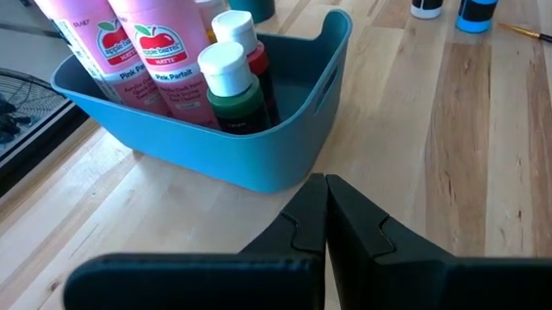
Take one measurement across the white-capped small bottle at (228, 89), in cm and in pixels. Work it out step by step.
Actual size ≈ 3.1 cm
Opposite edges: (207, 96), (258, 82)
Size in pixels = √((258 - 207)² + (96 - 82)²) = 53 px
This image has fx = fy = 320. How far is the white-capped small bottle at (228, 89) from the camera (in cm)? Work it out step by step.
Depth = focal length × actual size / size in pixels = 320 × 3.1 / 53 = 18.7 cm
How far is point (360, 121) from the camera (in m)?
0.27
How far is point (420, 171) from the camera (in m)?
0.23
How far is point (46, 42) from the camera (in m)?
2.50
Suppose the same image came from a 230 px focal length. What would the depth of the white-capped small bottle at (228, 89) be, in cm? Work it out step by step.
Depth = focal length × actual size / size in pixels = 230 × 3.1 / 53 = 13.5 cm
